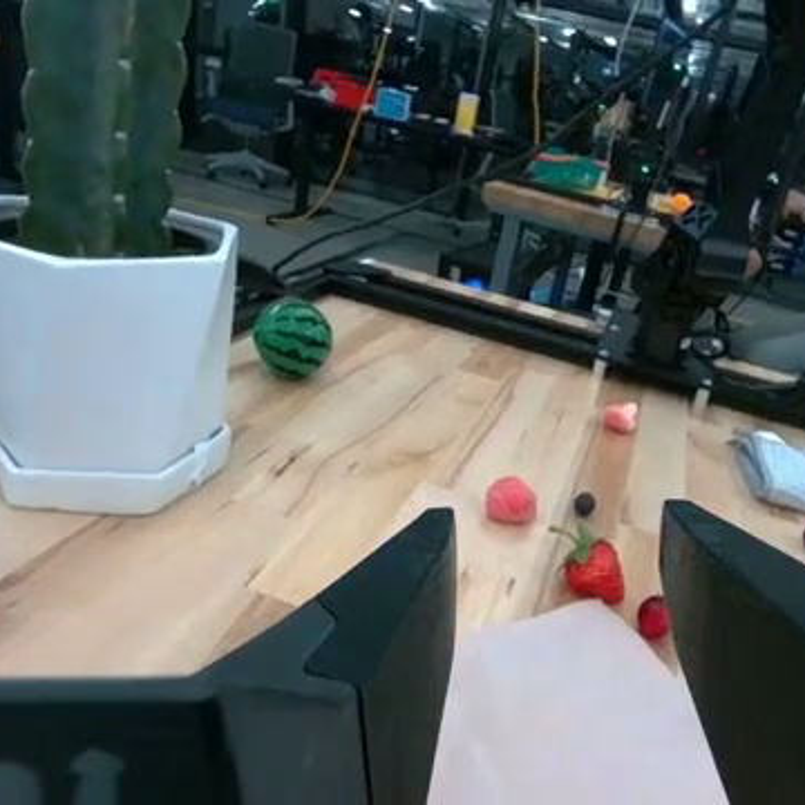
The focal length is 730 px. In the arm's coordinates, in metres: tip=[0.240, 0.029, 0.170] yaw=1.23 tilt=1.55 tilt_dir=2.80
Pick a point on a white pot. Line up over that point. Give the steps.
White pot: at (92, 354)
Where the gripper would land: below the picture
Offset right in the picture ≈ -0.184 m
Offset up in the picture ≈ 0.228 m
Picture right, in the arm's axes = (cos(yaw), sin(yaw)) = (cos(1.23), sin(1.23)) = (0.334, 0.942)
Picture up, in the arm's axes = (-sin(yaw), cos(yaw)) = (-0.942, 0.334)
Move = offset right × picture right + offset up × picture up = -0.184 × (0.334, 0.942) + 0.228 × (-0.942, 0.334) = (-0.276, -0.097) m
Goal = tip + move = (0.240, 0.029) + (-0.276, -0.097) = (-0.036, -0.068) m
Length of the move = √((-0.276)² + (-0.097)²) = 0.293 m
Lined up before the move (within 0.02 m)? 0.293 ≥ 0.02, so no
